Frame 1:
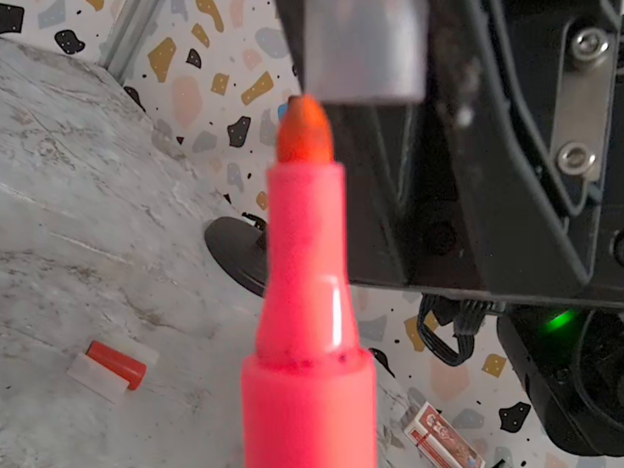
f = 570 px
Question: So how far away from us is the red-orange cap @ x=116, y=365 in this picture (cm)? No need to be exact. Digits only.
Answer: 37

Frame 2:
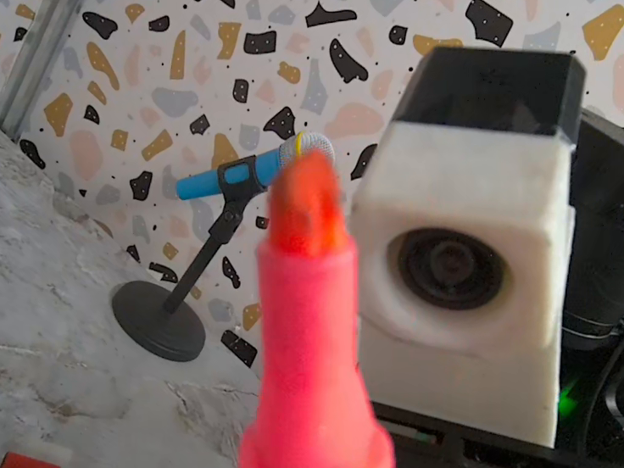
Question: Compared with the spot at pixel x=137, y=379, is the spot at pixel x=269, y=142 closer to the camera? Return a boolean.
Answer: False

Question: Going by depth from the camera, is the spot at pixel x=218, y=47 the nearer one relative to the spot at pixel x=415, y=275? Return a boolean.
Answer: False

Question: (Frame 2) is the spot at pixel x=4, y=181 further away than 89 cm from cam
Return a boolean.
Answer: False

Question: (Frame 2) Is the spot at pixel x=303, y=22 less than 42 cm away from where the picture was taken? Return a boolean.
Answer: False

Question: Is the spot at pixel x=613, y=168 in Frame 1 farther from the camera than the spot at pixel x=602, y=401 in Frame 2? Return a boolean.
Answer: False

